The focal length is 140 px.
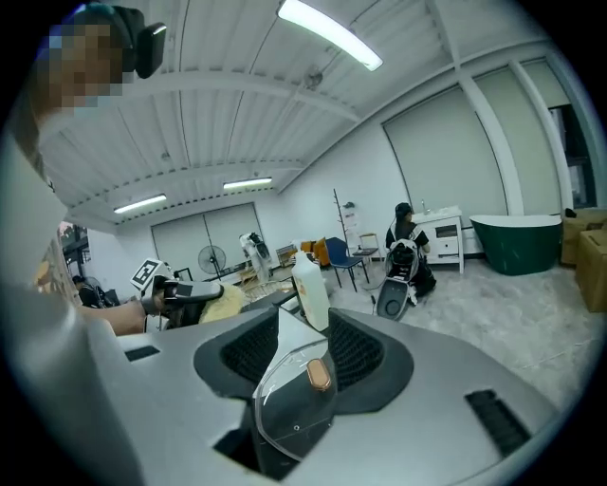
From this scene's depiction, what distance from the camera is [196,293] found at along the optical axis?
0.641 ft

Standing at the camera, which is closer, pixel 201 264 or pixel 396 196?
pixel 396 196

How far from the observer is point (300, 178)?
13.476ft

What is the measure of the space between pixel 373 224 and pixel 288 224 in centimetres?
312.0

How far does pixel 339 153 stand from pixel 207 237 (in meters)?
4.428

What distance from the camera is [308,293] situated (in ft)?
1.368

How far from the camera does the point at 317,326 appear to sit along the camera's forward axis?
1.393 feet

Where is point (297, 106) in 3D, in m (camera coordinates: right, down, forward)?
(-0.091, -2.050, 1.734)

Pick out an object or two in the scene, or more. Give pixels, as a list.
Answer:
- lid (289, 404)

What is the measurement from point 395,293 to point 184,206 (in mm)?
5454

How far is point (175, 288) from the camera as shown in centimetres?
18.7

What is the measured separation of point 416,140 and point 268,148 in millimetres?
2793

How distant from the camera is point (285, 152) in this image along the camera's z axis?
300.2cm

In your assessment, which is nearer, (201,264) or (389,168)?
(389,168)

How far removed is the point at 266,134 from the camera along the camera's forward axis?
7.207 ft

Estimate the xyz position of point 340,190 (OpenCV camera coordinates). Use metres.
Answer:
(0.875, -1.147, 3.165)

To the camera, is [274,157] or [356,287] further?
[274,157]

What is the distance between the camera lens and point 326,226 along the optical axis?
12.337ft
